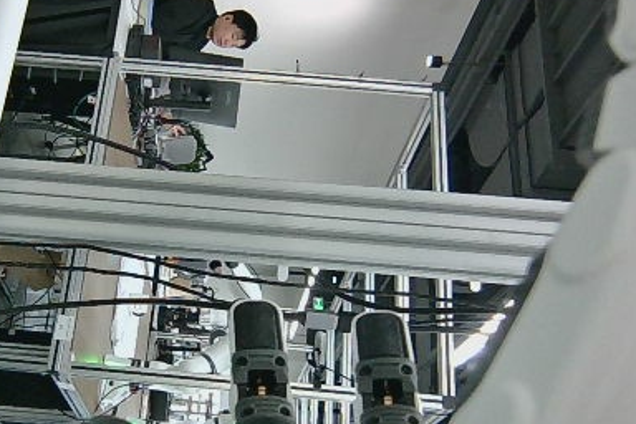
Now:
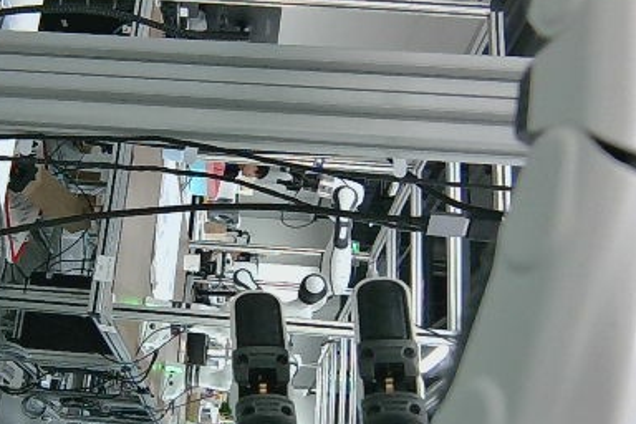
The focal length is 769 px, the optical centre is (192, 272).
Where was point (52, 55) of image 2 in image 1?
[4, 174]
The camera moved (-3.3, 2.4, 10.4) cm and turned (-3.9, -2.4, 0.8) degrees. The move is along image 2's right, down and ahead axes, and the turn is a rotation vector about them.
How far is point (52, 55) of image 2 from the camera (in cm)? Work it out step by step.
Same point in image 1: (4, 174)
Lens distortion: small
With the camera's turn undone = (4, 174) rotated by (3.9, 2.4, -0.8) degrees = (34, 124)
Parallax in y = 124 - 55 = 69 px
Pixels from centre = 124 - 272 = -148 px
Depth = (focal length × move down - pixels from centre × move ahead) / parallax = (769 × 2.4 - (-148) × 10.4) / 69 = (1845.6 - (-1539.2)) / 69 = 3384.8 / 69 = 49.1 cm
